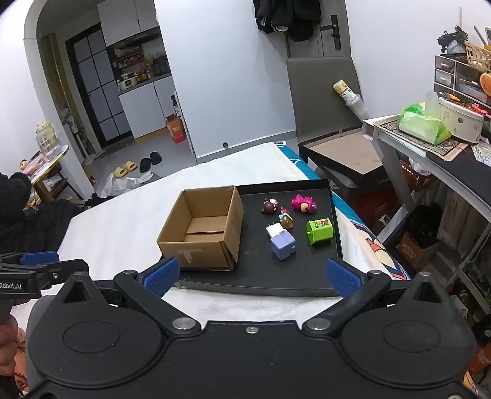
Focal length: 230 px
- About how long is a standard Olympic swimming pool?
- 50 metres
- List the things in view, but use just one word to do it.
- Clutter
- The white charger plug seen at (274, 229) and the green cube seen at (320, 231): distance? I need it in meters. Round it.
- Around 0.12 meters, point to point.
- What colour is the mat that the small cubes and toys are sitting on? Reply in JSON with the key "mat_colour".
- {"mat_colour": "black"}
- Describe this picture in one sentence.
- Black robot arms with blue parts reach towards a table holding an open cardboard box, some small cubes and a few little toys, in a cluttered room.
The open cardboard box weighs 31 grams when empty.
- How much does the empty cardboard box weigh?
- The empty cardboard box weighs 31 grams.
- Does the lilac cube seen at (283, 245) stretch wider than 0.1 meters? Return a boolean.
- false
